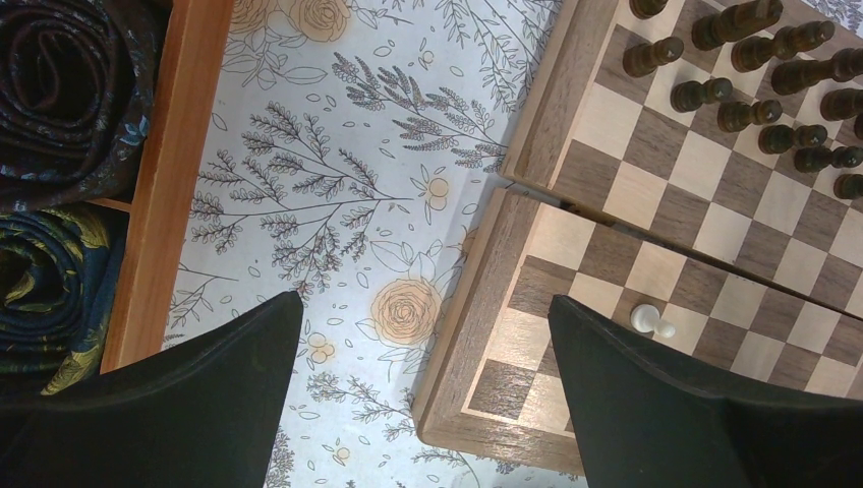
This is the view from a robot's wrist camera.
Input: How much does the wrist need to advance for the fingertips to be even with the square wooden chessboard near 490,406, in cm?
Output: 0.6 cm
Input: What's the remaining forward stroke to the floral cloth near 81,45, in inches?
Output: 3.4 in
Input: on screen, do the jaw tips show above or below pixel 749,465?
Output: above
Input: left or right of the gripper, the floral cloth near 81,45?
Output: left
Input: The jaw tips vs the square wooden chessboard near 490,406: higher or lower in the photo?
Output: higher
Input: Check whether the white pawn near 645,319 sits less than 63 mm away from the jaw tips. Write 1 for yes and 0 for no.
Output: 0
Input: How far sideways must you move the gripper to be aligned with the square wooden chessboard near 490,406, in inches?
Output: 1.3 in to the right
